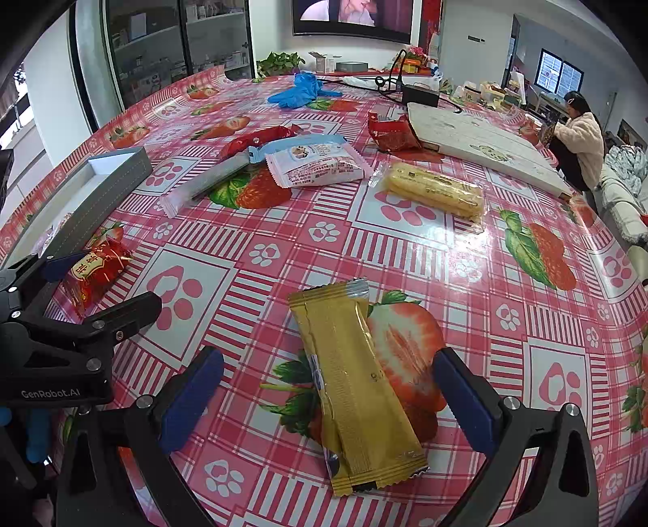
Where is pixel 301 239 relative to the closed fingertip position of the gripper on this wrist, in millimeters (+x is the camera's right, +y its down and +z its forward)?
(-17, -60, 25)

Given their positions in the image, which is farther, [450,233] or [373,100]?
[373,100]

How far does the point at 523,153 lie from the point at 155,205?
471 millimetres

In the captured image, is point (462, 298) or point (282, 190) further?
point (282, 190)

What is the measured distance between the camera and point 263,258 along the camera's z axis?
146 mm

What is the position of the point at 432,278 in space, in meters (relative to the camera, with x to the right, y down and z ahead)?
(0.062, 0.001, 0.138)

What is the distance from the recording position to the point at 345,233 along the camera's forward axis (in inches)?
6.18

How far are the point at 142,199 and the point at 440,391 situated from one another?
29.0cm

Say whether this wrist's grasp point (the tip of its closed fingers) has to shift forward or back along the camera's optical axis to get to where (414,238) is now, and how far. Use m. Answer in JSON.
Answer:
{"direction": "forward", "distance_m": 0.026}

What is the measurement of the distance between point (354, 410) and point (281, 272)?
84mm

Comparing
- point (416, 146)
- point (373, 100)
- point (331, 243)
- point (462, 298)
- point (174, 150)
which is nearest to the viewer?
point (462, 298)

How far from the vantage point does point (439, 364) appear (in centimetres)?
9.8

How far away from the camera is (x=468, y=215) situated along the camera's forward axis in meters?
0.161

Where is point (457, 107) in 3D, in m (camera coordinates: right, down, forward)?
(0.274, -0.356, 0.382)

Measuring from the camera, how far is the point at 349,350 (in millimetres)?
100

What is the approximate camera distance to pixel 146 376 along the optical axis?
3.99 inches

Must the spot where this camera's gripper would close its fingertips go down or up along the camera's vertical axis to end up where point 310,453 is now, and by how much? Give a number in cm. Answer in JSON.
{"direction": "down", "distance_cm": 3.8}

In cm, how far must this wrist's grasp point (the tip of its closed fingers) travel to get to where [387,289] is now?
4.4

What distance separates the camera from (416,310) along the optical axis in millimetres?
126

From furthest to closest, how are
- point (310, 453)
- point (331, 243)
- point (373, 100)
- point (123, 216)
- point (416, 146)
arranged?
point (373, 100) > point (416, 146) > point (123, 216) > point (331, 243) > point (310, 453)

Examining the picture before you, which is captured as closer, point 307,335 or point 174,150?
point 307,335

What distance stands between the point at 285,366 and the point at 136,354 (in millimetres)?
90

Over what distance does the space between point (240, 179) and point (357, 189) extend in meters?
0.102

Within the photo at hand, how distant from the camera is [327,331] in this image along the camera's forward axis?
10.6cm

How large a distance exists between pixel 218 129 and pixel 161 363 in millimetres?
309

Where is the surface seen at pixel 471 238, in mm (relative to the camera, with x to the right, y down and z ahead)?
(104, -28, 156)

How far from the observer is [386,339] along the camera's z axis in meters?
0.117
